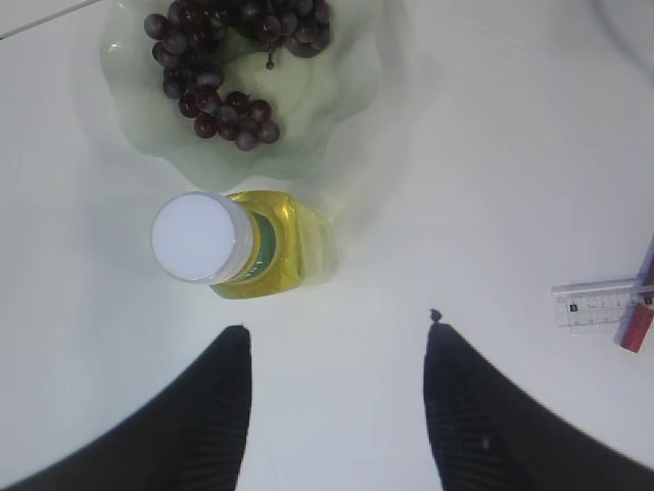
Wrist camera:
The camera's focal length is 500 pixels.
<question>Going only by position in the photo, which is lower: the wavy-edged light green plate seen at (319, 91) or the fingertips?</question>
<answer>The fingertips are lower in the photo.</answer>
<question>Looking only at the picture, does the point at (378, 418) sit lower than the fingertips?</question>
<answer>Yes.</answer>
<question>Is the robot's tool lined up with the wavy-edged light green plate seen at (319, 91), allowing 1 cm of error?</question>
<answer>No</answer>
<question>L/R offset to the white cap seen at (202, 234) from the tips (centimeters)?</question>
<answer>Should be 5.6 cm left.</answer>
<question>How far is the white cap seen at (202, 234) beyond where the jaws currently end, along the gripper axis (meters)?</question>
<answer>0.097 m ahead.</answer>
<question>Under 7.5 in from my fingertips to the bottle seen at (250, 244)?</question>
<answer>Yes</answer>
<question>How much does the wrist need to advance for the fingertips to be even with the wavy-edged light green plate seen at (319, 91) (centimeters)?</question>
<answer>Around 33.4 cm forward.</answer>
